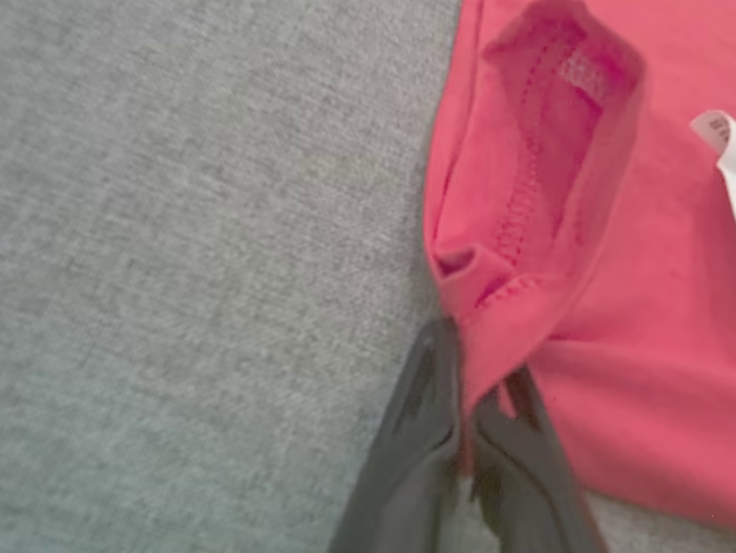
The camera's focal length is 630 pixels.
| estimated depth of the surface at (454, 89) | 13.3 centimeters. |
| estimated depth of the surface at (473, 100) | 13.0 centimeters. |
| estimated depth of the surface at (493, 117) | 12.9 centimeters. |
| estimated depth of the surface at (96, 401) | 8.9 centimeters. |
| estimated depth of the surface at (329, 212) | 11.1 centimeters. |
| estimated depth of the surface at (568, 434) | 10.4 centimeters. |
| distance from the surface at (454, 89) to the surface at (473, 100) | 0.6 centimeters. |
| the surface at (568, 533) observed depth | 6.4 centimeters. |
